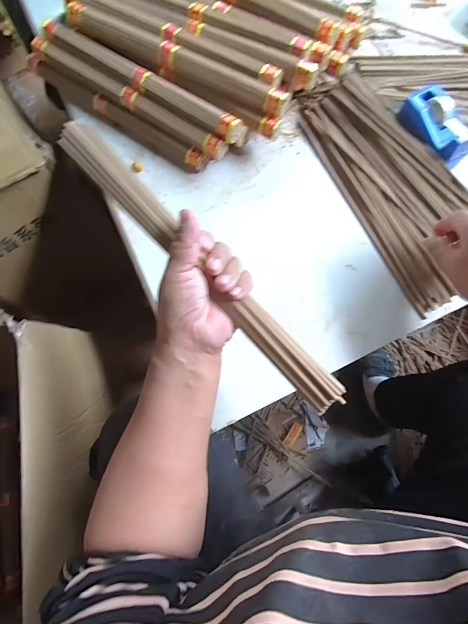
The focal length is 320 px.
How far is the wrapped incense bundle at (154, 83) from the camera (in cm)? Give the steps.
Edges: (43, 28), (244, 137)
Real size: about 29.7 cm
Size in pixels = sqrt((244 - 43)^2 + (137 - 28)^2) = 229 px
Distance from the camera = focal length * real size / size in pixels = 320 * 29.7 / 229 = 41.5 cm
